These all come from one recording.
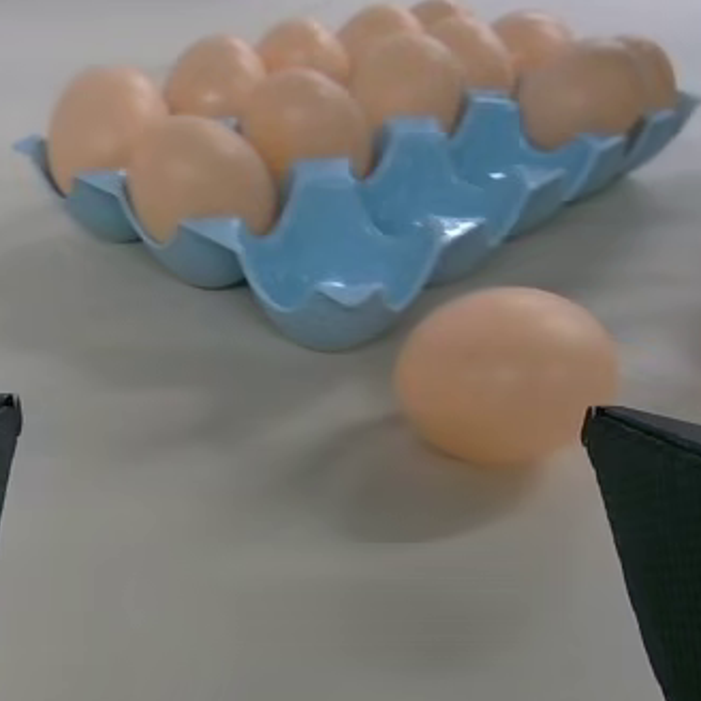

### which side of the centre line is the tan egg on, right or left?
right

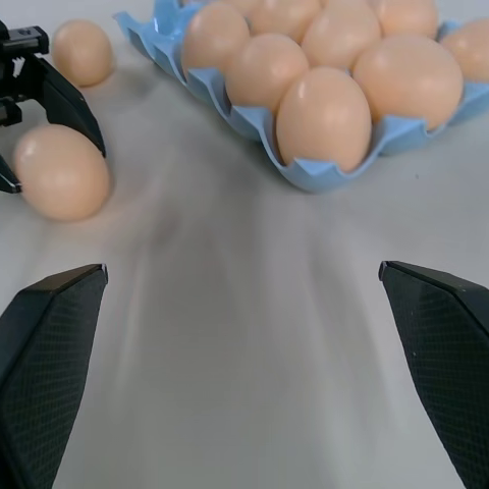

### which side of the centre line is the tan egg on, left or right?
left

